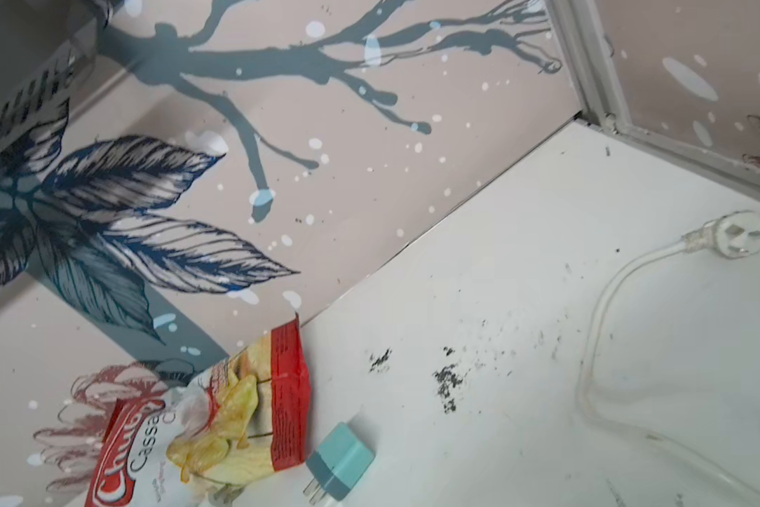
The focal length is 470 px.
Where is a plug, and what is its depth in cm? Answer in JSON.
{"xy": [341, 458], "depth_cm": 38.9}
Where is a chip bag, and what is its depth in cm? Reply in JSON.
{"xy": [201, 438], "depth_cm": 49.3}
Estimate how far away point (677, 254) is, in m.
0.378
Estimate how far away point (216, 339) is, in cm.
62.3
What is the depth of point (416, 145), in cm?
58.6
